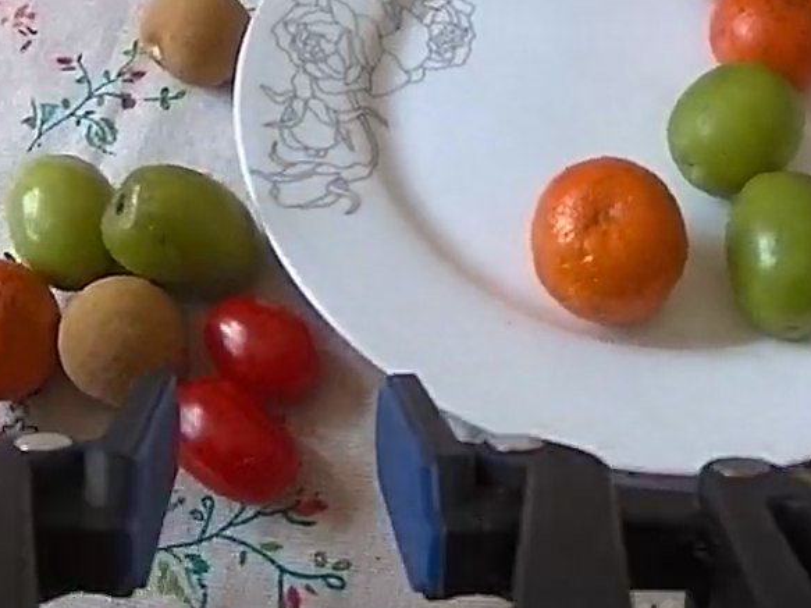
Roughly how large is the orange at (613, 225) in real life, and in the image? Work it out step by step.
Physical span ~ 3.3 cm
Opposite edges: (583, 317), (634, 162)
Span in pixels = sqrt((634 - 583)**2 + (317 - 162)**2) = 163 px
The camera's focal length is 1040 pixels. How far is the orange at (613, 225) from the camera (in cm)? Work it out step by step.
Distance = focal length * physical span / span in pixels = 1040 * 3.3 / 163 = 21.1 cm
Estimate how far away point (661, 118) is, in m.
0.246
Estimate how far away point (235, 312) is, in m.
0.218
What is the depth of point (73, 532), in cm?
9.2
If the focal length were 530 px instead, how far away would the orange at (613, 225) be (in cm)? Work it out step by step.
Distance = focal length * physical span / span in pixels = 530 * 3.3 / 163 = 10.7 cm
